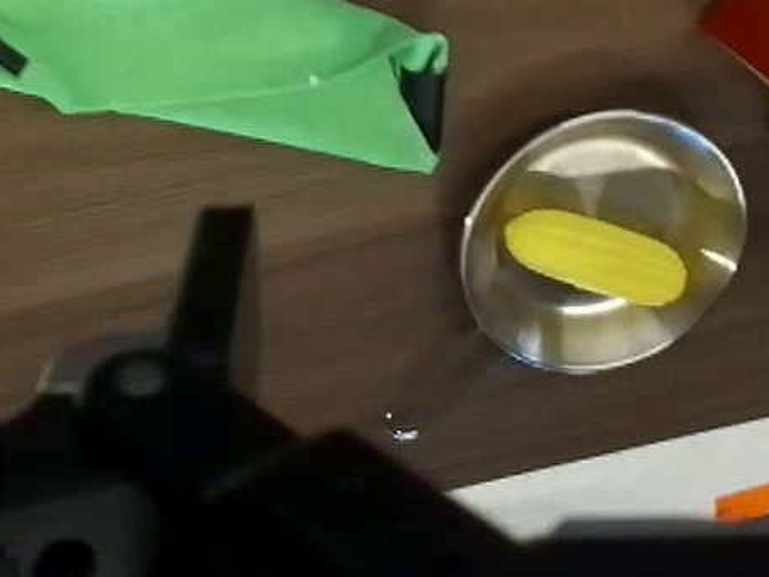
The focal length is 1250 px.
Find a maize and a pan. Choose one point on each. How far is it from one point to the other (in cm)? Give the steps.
Maize: pixel (596, 257), depth ≈ 60.2 cm
Pan: pixel (701, 220), depth ≈ 60.5 cm
Gap across the image ≈ 5.5 cm
Depth gap = 60.5 − 60.2 = 0.3 cm
Total distance = √(gap across the image² + depth gap²) = √(5.5² + 0.3²) = 5.5 cm
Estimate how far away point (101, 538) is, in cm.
10.4
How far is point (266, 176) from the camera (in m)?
0.58
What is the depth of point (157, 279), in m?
0.58
